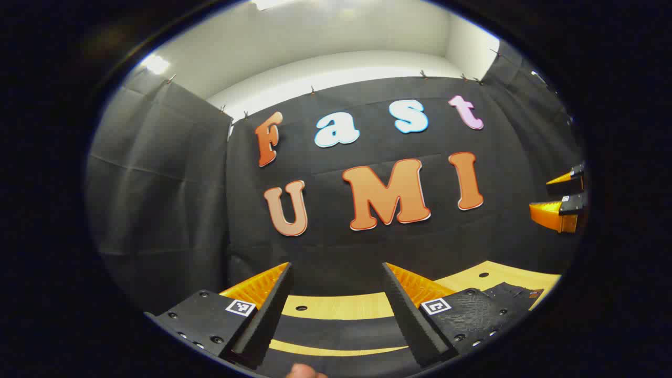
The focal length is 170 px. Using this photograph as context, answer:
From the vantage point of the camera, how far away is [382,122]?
2.532 feet

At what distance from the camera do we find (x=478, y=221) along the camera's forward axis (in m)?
0.540

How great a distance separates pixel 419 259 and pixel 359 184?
47.5 centimetres

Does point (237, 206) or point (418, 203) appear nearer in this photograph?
point (418, 203)

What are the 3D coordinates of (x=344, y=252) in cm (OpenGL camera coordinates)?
(4.2, -31.4, -72.7)

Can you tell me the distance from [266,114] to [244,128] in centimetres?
21.9

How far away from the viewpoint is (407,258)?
63.7 cm

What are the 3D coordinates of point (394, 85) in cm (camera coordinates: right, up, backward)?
(35.8, 74.6, -78.6)

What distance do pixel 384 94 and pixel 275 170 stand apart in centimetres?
81.6

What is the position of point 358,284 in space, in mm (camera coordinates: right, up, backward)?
(108, -492, -683)

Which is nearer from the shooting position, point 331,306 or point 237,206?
point 331,306

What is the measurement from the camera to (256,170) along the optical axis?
0.976 metres

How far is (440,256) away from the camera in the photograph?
0.581 metres

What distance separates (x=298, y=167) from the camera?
0.872 m

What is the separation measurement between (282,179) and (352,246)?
0.545m

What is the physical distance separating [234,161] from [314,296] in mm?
1114

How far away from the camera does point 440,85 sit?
69.3 centimetres

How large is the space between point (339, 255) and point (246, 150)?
3.244ft

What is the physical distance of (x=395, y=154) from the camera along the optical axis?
28.56 inches

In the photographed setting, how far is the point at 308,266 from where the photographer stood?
766 mm

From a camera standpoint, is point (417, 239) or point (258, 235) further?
point (258, 235)
